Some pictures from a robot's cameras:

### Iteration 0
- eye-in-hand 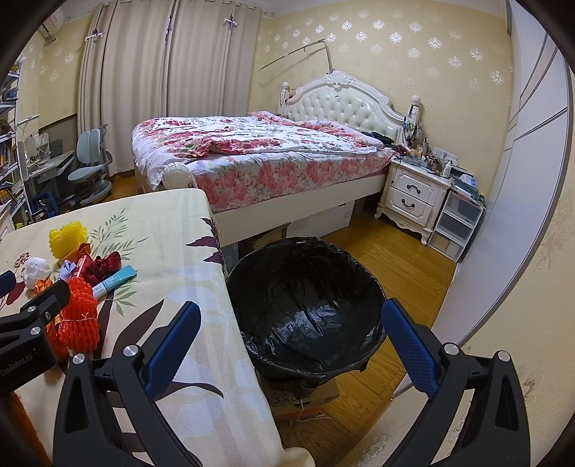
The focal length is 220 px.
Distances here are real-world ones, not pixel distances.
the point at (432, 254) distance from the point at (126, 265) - 1.84m
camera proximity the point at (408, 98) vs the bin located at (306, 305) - The bin located at (306, 305)
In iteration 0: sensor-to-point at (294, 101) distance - 2.48m
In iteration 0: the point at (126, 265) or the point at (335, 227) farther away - The point at (335, 227)

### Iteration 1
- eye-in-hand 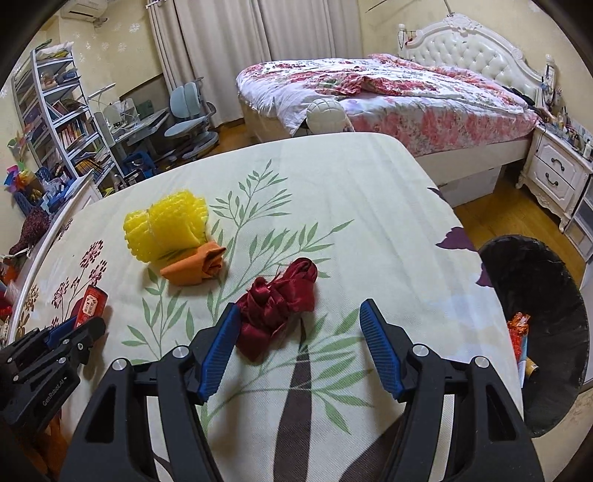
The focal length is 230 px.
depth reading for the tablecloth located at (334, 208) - 0.19m

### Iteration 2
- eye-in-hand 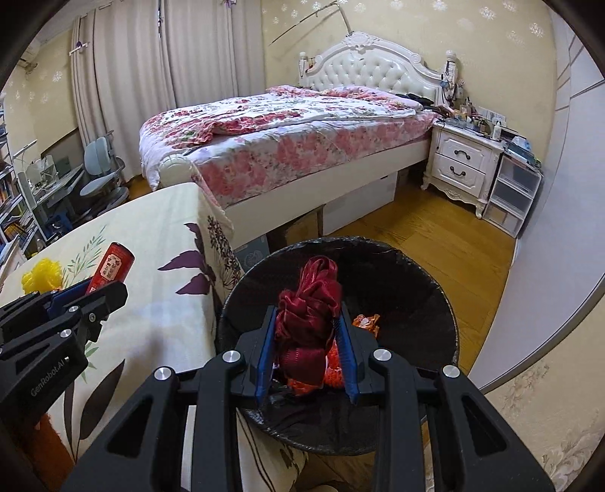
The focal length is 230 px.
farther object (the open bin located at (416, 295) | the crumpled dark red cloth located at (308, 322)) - The open bin
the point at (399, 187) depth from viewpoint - 1.58m
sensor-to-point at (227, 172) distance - 0.63m

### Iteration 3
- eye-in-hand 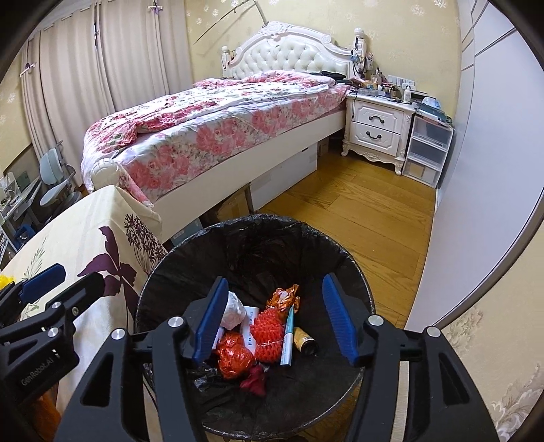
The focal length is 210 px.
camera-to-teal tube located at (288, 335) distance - 0.25m
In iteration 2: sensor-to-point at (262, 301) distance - 0.30m

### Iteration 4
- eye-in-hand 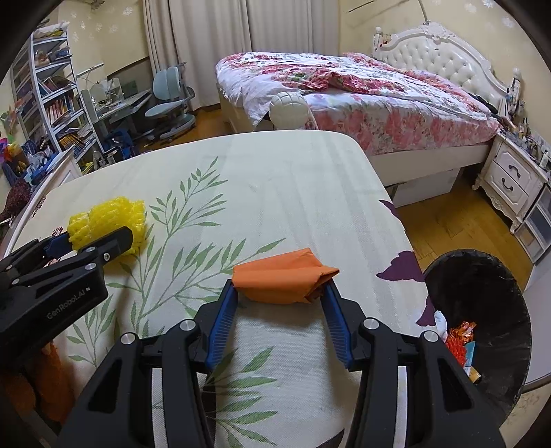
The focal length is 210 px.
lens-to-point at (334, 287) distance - 0.10m
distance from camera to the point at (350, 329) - 0.07m
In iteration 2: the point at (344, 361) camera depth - 0.09m
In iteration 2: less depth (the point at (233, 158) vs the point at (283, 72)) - The point at (233, 158)

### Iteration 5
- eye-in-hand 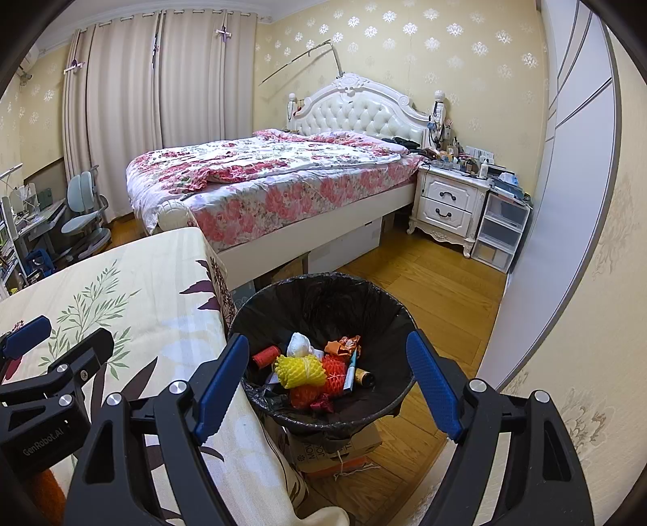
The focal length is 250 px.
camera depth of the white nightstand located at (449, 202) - 1.53m
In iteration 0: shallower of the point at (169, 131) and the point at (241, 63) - The point at (169, 131)
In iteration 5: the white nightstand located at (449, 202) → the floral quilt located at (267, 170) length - 1.27m
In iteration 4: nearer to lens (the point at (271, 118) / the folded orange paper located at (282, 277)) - The folded orange paper located at (282, 277)
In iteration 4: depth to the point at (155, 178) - 0.22m
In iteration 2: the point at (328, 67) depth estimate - 1.93m
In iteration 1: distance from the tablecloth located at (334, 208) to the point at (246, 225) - 0.08m
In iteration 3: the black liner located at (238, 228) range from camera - 0.29m
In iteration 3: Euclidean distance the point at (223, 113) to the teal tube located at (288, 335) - 0.77m
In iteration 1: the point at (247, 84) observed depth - 1.09m
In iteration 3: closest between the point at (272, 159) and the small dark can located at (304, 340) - The small dark can located at (304, 340)
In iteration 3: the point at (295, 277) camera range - 0.32m
